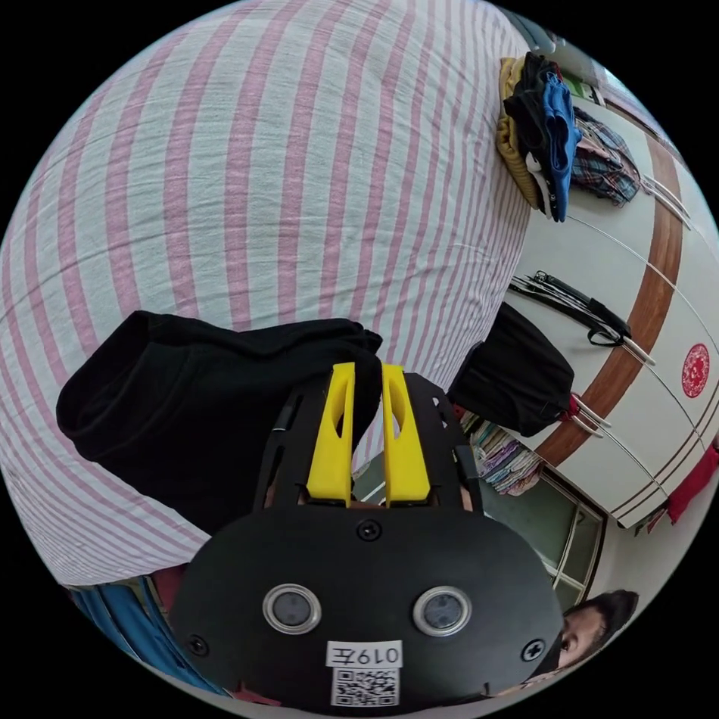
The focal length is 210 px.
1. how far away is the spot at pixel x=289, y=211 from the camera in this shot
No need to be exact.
approximately 13 centimeters
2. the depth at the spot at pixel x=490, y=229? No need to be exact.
approximately 33 centimeters
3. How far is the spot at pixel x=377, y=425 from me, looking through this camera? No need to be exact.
approximately 41 centimeters
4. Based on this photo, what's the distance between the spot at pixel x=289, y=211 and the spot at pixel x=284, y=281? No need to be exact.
approximately 5 centimeters
